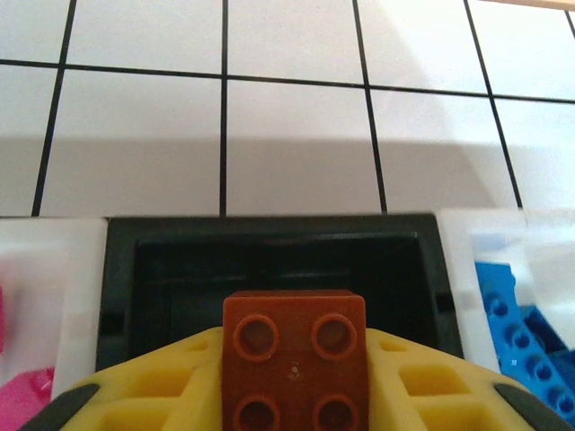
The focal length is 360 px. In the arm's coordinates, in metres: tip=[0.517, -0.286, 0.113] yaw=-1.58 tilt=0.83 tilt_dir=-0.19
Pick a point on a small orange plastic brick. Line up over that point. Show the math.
Small orange plastic brick: at (294, 367)
Going straight down, the gripper lands at: (291, 346)
Offset right in the image: about -0.003 m
Offset up in the image: about -0.004 m
Image right, in the arm's axes = (cos(yaw), sin(yaw)) = (cos(-1.58), sin(-1.58)) = (-0.009, -1.000)
Image up, in the arm's axes = (-sin(yaw), cos(yaw)) = (1.000, -0.009)
Move = offset right * image right + offset up * image up = -0.003 * (-0.009, -1.000) + (-0.004) * (1.000, -0.009) = (-0.004, 0.003) m
Target = tip + move = (0.517, -0.286) + (-0.004, 0.003) = (0.513, -0.283) m
Distance to move = sqrt((-0.004)^2 + 0.003^2) = 0.005 m
Lined up to begin with (within 0.02 m)? 0.005 < 0.02, so yes
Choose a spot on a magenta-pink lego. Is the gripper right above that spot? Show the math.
Magenta-pink lego: at (24, 395)
Going straight down, the gripper lands at: (291, 346)
Offset right in the image: about -0.091 m
Offset up in the image: about -0.018 m
Image right, in the arm's axes = (cos(yaw), sin(yaw)) = (cos(-1.58), sin(-1.58)) = (-0.009, -1.000)
Image up, in the arm's axes = (-sin(yaw), cos(yaw)) = (1.000, -0.009)
Move = offset right * image right + offset up * image up = -0.091 * (-0.009, -1.000) + (-0.018) * (1.000, -0.009) = (-0.017, 0.091) m
Target = tip + move = (0.517, -0.286) + (-0.017, 0.091) = (0.500, -0.195) m
Distance to move = sqrt((-0.017)^2 + 0.091^2) = 0.093 m
Lined up (within 0.02 m)? 0.093 >= 0.02, so no
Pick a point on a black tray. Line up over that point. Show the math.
Black tray: at (172, 269)
Going straight down, the gripper lands at: (291, 346)
Offset right in the image: about -0.038 m
Offset up in the image: about 0.030 m
Image right, in the arm's axes = (cos(yaw), sin(yaw)) = (cos(-1.58), sin(-1.58)) = (-0.009, -1.000)
Image up, in the arm's axes = (-sin(yaw), cos(yaw)) = (1.000, -0.009)
Move = offset right * image right + offset up * image up = -0.038 * (-0.009, -1.000) + 0.030 * (1.000, -0.009) = (0.030, 0.038) m
Target = tip + move = (0.517, -0.286) + (0.030, 0.038) = (0.547, -0.248) m
Distance to move = sqrt(0.030^2 + 0.038^2) = 0.048 m
Lined up to begin with (within 0.02 m)? 0.048 >= 0.02, so no
